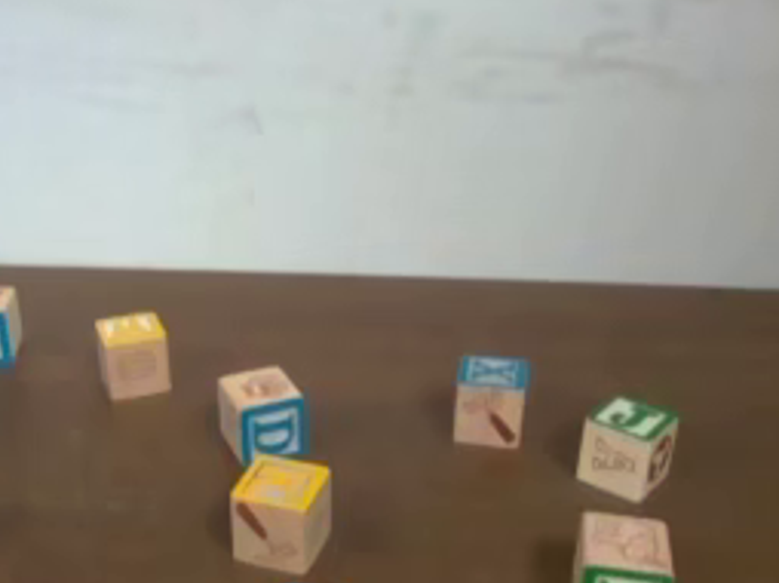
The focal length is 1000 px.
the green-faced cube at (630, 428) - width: 3.9cm
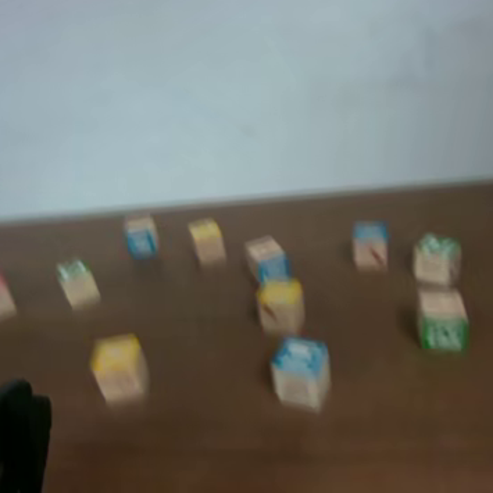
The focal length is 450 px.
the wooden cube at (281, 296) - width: 3.8cm
